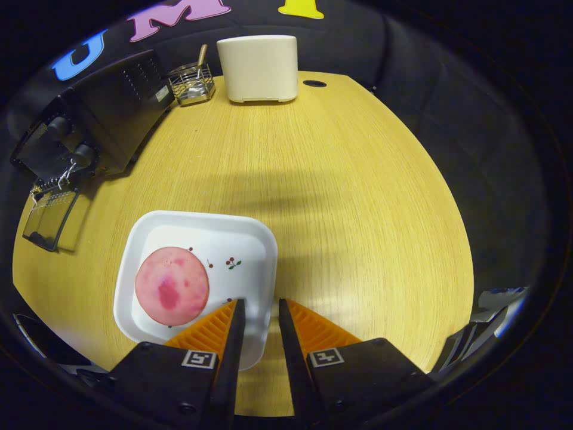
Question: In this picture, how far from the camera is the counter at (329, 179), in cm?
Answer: Its depth is about 22.0 cm.

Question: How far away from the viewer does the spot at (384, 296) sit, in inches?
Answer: Roughly 6.2 in.

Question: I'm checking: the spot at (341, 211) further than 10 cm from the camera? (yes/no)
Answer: yes

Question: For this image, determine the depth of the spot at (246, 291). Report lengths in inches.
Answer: It's 6.1 in away.

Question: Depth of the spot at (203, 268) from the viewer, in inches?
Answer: 6.3 in from the camera.

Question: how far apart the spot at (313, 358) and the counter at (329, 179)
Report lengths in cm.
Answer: I'd say 20.0 cm.

